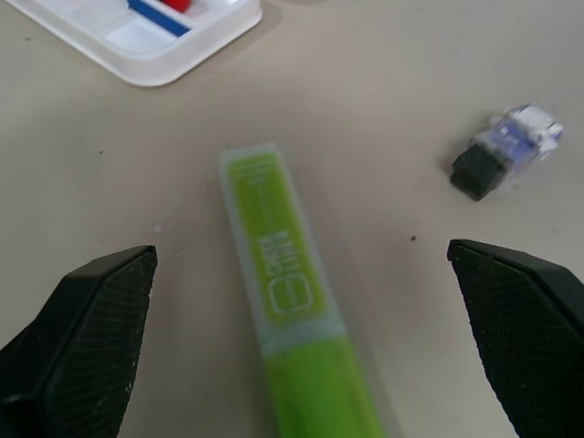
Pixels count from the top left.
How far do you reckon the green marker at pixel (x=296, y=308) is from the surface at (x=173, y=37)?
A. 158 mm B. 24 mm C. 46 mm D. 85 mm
A
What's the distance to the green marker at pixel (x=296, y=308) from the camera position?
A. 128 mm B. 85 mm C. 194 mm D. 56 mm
A
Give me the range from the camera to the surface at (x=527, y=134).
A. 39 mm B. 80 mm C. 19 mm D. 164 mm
D
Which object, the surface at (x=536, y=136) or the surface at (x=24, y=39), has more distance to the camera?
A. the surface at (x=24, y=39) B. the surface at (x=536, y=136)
A
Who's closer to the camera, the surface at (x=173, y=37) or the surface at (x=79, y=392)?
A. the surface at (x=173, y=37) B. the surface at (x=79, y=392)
B
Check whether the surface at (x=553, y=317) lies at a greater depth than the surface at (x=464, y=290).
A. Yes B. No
B
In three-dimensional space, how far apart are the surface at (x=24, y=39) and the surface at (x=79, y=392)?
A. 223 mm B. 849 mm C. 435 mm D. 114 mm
A
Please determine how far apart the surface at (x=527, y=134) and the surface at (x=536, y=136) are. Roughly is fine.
3 mm
